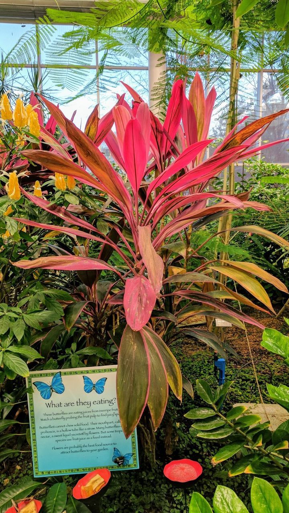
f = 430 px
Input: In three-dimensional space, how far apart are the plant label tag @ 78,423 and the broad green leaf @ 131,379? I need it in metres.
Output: about 0.312 m
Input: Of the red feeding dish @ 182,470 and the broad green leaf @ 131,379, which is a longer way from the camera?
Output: the red feeding dish
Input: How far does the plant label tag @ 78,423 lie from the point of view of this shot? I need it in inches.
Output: about 51.0 in
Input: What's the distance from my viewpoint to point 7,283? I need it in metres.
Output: about 1.402 m
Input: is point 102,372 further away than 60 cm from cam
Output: yes
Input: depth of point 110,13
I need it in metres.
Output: about 1.734 m
